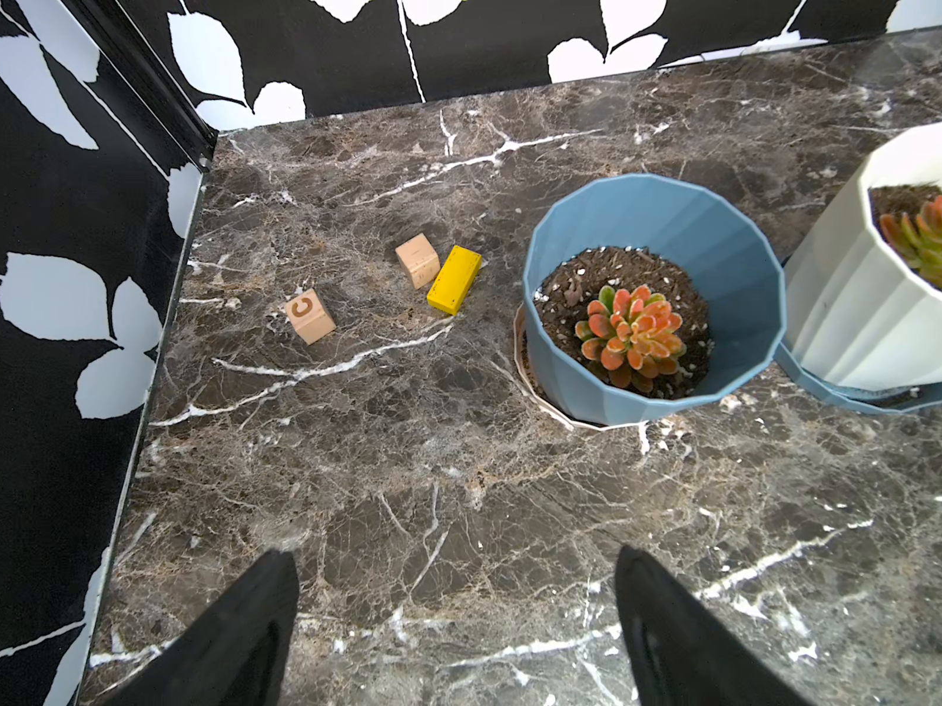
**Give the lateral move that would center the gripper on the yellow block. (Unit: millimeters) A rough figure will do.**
left by 7 millimetres

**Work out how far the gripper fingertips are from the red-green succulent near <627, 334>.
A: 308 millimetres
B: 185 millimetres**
B

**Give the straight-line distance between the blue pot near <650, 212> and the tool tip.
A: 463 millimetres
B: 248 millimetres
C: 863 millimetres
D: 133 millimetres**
B

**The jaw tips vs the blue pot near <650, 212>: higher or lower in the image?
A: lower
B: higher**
A

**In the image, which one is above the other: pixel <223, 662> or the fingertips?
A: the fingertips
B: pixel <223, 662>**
A

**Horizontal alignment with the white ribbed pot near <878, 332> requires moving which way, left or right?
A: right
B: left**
A

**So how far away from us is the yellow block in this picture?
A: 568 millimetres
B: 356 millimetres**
B

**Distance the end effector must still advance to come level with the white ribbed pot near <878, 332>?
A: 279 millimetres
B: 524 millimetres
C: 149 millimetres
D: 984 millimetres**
C

